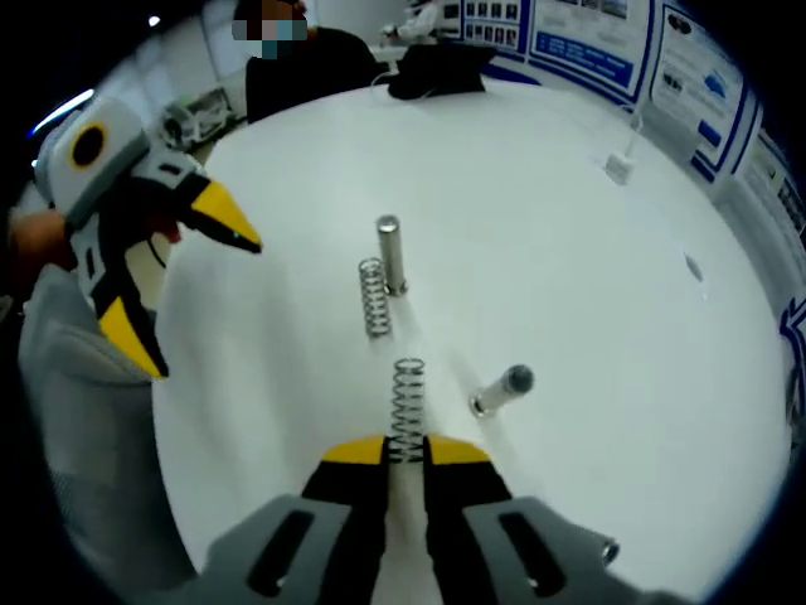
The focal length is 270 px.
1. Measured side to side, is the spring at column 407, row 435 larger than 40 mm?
no
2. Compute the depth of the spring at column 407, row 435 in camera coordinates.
Its depth is about 0.130 m.
